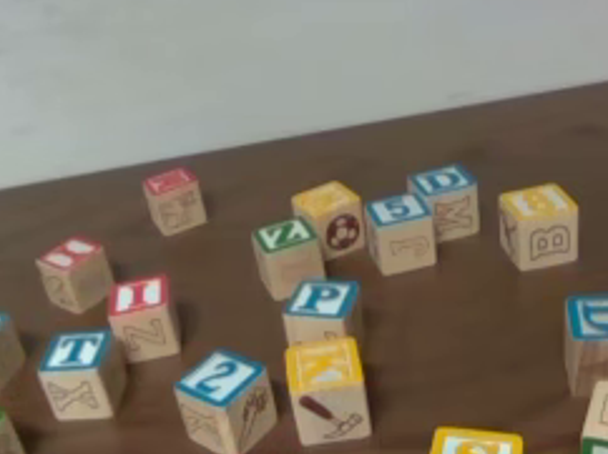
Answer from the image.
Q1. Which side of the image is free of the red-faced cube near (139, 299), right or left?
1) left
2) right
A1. 2

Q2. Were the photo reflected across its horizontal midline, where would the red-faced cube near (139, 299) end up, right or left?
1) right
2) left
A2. 2

